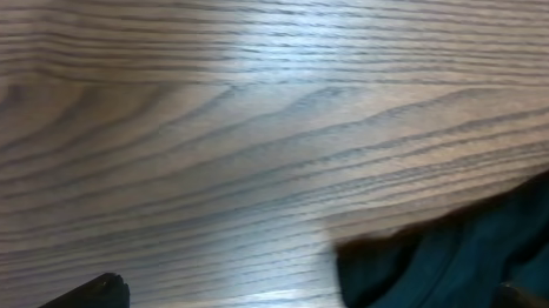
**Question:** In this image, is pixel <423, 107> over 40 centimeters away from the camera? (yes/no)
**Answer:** No.

